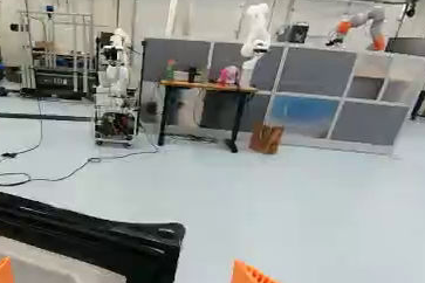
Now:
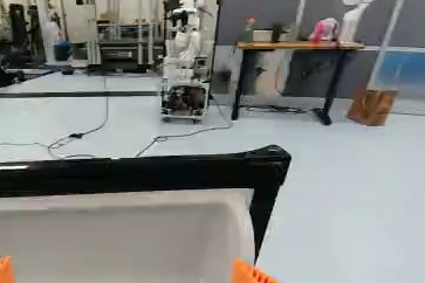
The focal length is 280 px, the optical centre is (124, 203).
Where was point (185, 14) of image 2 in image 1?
[114, 51]
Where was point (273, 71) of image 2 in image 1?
[191, 106]
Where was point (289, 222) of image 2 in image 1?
[204, 231]
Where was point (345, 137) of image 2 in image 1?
[247, 162]
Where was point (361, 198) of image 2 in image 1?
[259, 210]
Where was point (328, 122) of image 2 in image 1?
[235, 150]
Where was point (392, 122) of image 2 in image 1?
[282, 151]
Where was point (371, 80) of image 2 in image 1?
[266, 117]
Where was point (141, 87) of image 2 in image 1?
[75, 112]
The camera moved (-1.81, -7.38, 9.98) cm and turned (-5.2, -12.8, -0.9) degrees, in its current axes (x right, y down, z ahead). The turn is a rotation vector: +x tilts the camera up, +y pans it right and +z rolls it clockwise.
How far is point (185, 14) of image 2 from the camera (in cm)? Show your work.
Match in image 1: (114, 51)
Lens distortion: small
With the camera's turn undone = (114, 51) rotated by (5.2, 12.8, 0.9) degrees = (181, 13)
Parallax in x = 181 - 185 = -4 px, too small to triangulate
Depth ≈ 241.9 cm
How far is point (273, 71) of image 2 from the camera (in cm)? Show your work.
Match in image 1: (191, 106)
Lens distortion: small
With the camera's turn undone = (191, 106) rotated by (5.2, 12.8, 0.9) degrees = (268, 68)
Parallax in x = 268 - 273 = -5 px, too small to triangulate
Depth ≈ 316.9 cm
